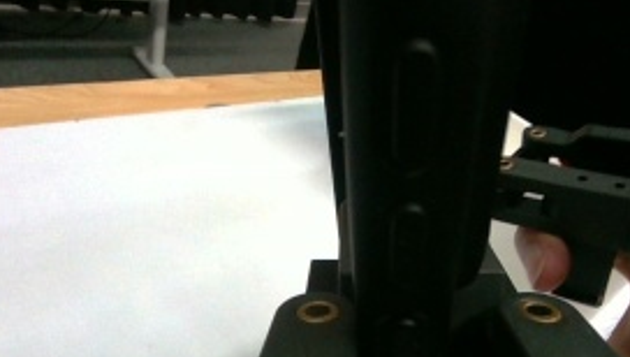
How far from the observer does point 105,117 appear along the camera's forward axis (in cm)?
47.2

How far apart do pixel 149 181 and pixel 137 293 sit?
0.108m

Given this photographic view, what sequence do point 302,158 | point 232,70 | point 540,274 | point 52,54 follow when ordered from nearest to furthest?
point 540,274, point 302,158, point 52,54, point 232,70

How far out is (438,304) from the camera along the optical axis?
0.205ft

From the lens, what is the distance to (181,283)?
0.304 metres

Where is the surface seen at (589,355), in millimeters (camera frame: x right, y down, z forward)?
(36, 23, 61)

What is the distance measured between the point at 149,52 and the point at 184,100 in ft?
4.884

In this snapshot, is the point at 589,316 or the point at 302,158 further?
the point at 302,158

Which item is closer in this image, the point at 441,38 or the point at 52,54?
the point at 441,38

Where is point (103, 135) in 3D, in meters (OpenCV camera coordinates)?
(-0.166, -0.033, 0.412)

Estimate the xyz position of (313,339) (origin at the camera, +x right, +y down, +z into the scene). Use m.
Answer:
(0.000, 0.023, 0.069)

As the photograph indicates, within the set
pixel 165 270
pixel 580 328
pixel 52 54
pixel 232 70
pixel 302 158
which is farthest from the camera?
pixel 232 70

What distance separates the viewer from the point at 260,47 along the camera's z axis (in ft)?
7.942

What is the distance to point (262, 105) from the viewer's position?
526 millimetres

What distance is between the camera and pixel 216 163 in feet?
1.379

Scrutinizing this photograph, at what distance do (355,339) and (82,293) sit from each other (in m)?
0.255

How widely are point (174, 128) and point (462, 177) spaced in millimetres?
418

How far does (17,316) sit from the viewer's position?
26.0 centimetres

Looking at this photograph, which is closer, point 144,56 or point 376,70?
point 376,70

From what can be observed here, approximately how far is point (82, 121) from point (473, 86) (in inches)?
16.74

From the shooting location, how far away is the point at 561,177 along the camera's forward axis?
142mm

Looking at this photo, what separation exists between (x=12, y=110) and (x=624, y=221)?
46.5cm

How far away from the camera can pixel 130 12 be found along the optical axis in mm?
2275
